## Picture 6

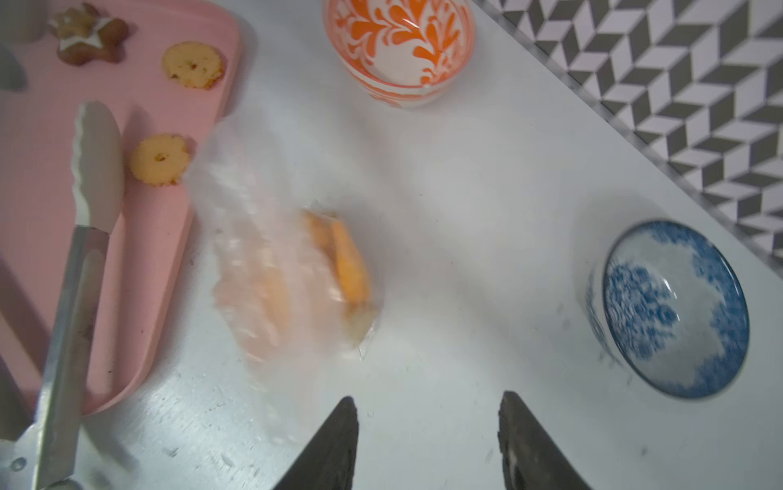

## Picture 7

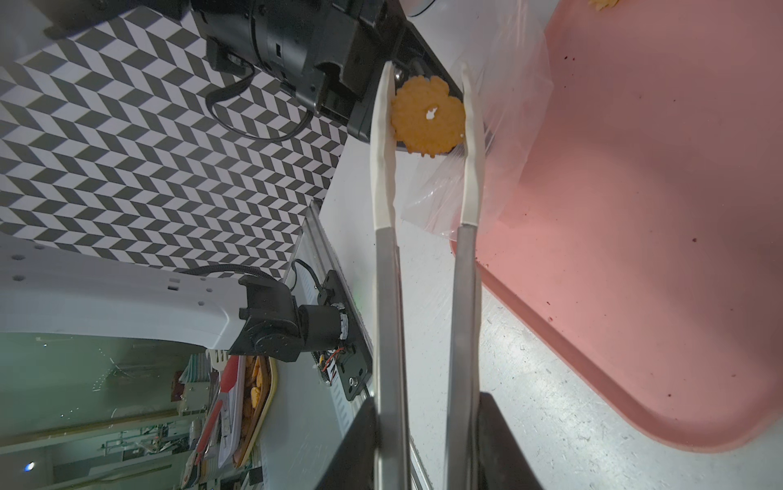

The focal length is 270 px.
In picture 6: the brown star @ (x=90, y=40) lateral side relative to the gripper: left
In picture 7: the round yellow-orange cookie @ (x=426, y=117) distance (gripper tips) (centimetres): 11
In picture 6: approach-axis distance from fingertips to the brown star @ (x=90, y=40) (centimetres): 21
